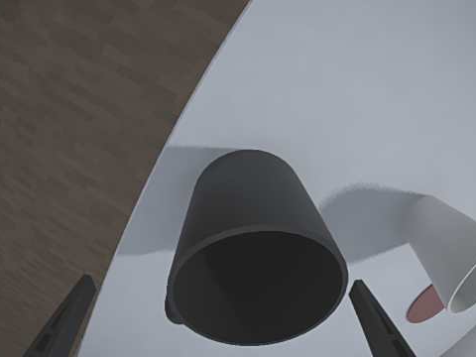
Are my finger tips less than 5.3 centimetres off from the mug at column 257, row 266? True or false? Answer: False.
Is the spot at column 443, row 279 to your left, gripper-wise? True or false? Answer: False.
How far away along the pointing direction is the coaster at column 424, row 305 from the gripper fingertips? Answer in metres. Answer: 0.113 metres.
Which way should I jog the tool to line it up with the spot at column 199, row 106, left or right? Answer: Left.
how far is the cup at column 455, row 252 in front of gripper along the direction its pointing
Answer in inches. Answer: 1.7 inches.
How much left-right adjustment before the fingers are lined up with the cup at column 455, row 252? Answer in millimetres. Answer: 173 millimetres to the right.
